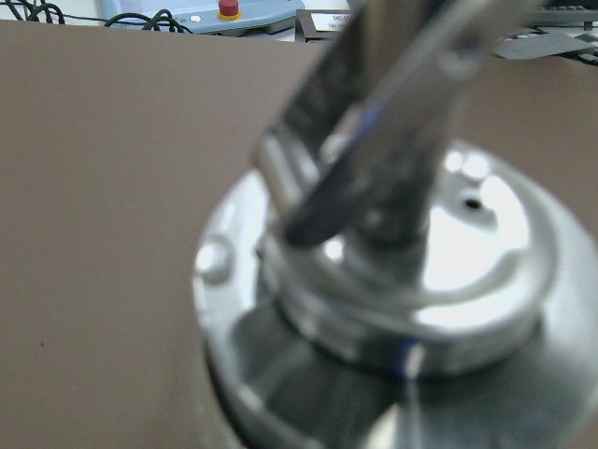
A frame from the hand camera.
**Question:** What's the depth of point <289, 279> in this frame (inches)?
**Answer:** 7.7 inches

**Question:** What's the depth of point <485, 288> in this frame (inches)?
**Answer:** 7.4 inches

**Question:** What's the depth of point <351, 386> in this frame (inches)?
**Answer:** 7.0 inches

**Question:** What's the depth of point <79, 424> in this frame (inches)?
**Answer:** 7.9 inches

**Question:** What's the depth of point <114, 98> in this frame (inches)?
**Answer:** 14.4 inches

**Question:** What's the depth of point <220, 262> in this frame (inches)?
**Answer:** 9.9 inches

